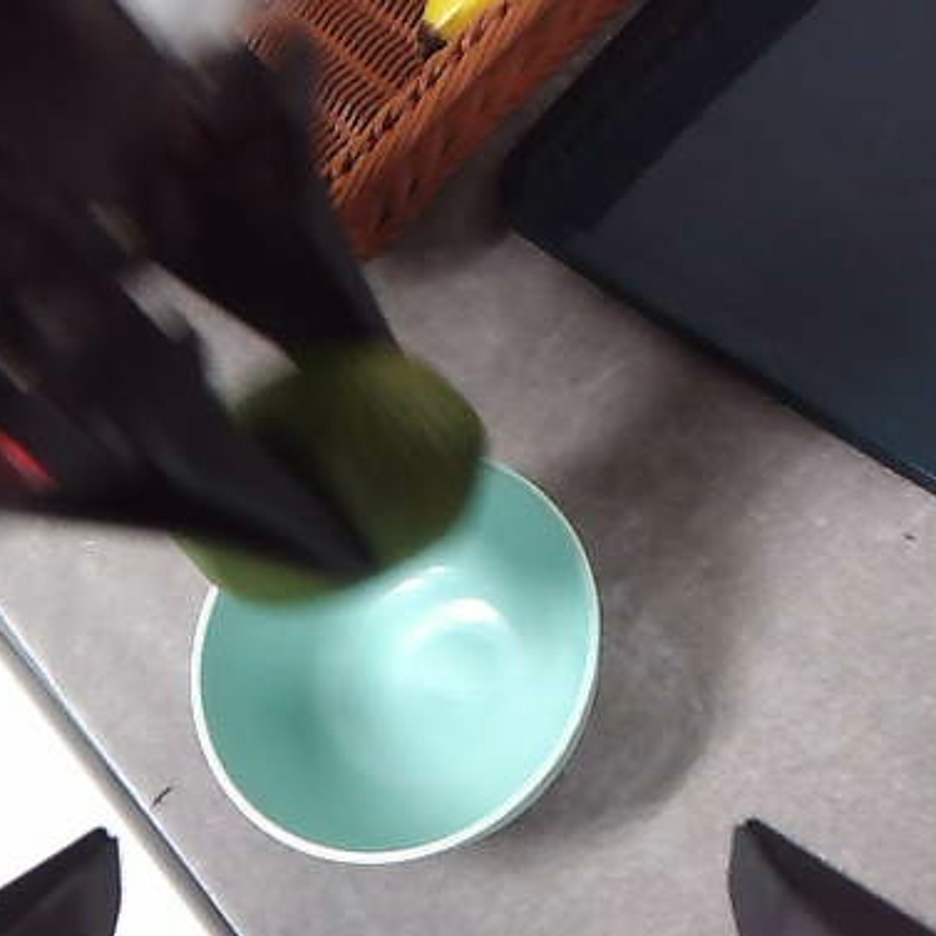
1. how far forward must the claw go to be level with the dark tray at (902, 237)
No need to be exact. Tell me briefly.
Roughly 0.26 m.
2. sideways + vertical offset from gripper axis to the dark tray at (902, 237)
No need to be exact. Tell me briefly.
Shift it 0.15 m right and 0.05 m up.
